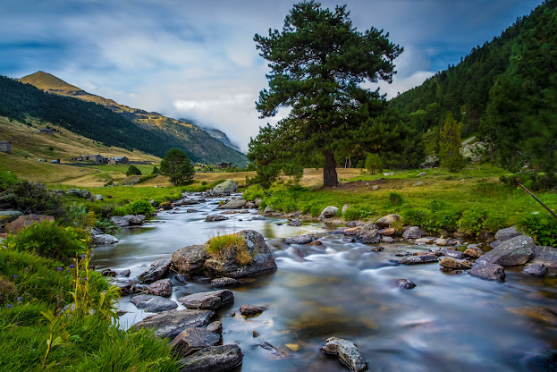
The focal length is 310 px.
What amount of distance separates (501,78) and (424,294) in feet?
18.2

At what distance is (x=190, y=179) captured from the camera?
73.9 meters

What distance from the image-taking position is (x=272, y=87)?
24621 millimetres

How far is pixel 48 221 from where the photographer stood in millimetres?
9205

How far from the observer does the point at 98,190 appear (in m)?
44.6

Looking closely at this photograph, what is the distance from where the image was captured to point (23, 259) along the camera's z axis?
6247 millimetres

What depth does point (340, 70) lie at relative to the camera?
25387 mm

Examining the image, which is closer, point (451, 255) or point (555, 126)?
point (555, 126)

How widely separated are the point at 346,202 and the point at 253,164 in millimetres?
9517

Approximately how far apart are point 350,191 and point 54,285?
69.8 feet

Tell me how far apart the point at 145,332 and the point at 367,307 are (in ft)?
16.7

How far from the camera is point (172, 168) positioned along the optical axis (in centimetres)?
7137

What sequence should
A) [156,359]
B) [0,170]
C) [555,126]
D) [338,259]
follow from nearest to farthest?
[555,126] → [156,359] → [338,259] → [0,170]

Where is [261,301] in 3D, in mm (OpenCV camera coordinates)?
(-429, 2938, 7804)

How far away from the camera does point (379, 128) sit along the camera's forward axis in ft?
73.4

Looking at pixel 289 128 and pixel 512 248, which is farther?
pixel 289 128

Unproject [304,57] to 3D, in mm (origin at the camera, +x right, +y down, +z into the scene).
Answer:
(2226, -10989, 26423)

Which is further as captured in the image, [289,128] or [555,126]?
[289,128]

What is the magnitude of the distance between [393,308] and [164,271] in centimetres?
674

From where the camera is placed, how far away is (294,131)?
2603 centimetres

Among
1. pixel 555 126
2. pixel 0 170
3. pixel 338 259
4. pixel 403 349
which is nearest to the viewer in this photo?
pixel 555 126

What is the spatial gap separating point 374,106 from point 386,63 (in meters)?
3.47

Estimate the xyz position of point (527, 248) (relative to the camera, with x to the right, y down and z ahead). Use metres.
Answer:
(7.59, 1.89, 9.40)
